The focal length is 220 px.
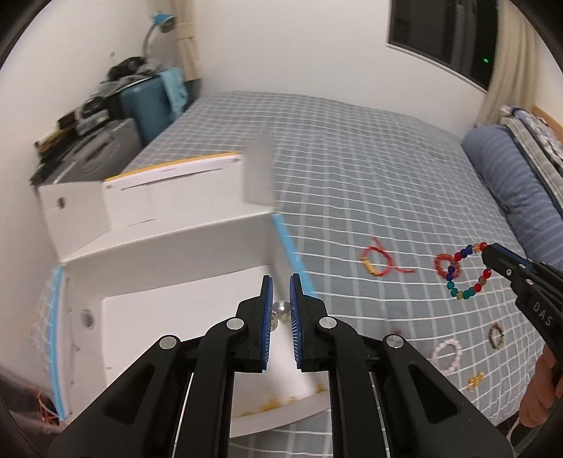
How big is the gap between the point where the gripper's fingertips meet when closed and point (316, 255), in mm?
256

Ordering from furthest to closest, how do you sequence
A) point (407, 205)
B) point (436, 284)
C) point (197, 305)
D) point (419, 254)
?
1. point (407, 205)
2. point (419, 254)
3. point (436, 284)
4. point (197, 305)

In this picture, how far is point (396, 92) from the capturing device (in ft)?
2.75

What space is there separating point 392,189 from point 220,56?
3.454 ft

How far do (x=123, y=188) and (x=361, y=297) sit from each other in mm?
526

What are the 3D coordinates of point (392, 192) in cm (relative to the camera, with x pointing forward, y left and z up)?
(54.5, -31.6, 10.9)

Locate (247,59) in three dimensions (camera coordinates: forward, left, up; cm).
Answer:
(83.9, 16.7, 87.5)

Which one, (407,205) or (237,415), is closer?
(237,415)

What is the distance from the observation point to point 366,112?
88.7 centimetres

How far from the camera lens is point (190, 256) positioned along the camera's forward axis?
0.28 meters

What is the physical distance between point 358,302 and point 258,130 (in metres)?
0.69

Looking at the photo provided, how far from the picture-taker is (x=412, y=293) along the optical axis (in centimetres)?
32.6

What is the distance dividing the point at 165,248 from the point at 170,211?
21.6cm

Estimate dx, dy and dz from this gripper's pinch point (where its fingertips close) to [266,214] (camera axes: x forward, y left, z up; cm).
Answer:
(14.1, 1.7, 5.7)

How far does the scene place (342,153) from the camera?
0.68 m

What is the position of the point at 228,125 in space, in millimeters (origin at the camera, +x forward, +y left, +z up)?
(782, 209, 425)

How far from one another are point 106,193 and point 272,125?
2.123ft

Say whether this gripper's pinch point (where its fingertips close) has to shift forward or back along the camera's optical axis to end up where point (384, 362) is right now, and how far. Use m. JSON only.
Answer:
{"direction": "back", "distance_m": 0.073}

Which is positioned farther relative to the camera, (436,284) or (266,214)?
(436,284)

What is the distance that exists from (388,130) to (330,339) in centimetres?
100.4

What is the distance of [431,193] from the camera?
0.57 metres

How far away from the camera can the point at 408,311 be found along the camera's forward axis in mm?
302

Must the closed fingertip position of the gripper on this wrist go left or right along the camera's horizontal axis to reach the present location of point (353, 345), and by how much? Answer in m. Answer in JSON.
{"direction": "right", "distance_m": 0.025}

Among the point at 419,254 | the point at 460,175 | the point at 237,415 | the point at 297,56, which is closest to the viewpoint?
the point at 237,415

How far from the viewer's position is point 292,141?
709 millimetres

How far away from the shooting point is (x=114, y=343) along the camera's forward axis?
235mm

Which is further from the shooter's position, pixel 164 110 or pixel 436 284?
pixel 164 110
